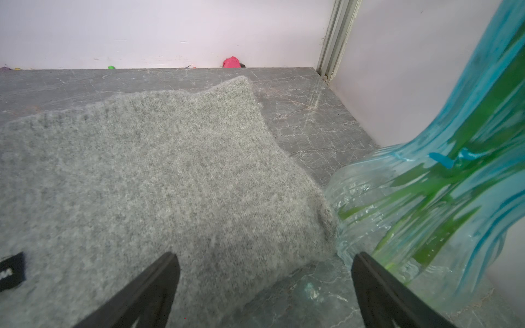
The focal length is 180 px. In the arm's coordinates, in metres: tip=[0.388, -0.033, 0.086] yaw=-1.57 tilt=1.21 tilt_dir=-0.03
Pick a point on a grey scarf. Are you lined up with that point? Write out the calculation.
Grey scarf: at (170, 175)
Going straight down, the gripper lands at: (259, 295)
Error right in the image ≈ -0.079 m
Error up in the image ≈ 0.068 m
Image right, in the arm's axes = (cos(yaw), sin(yaw)) = (cos(-1.57), sin(-1.57)) = (0.001, -1.000)
Image up, in the arm's axes = (-sin(yaw), cos(yaw)) = (1.000, 0.001)
Move = error right × image right + error up × image up = -0.079 × (0.001, -1.000) + 0.068 × (1.000, 0.001) = (0.068, 0.079) m
New position = tip + move = (0.388, -0.033) + (0.068, 0.079) = (0.456, 0.046) m
Distance to move = √(0.068² + 0.079²) = 0.104 m
Lined up (within 0.02 m)? 0.104 ≥ 0.02, so no
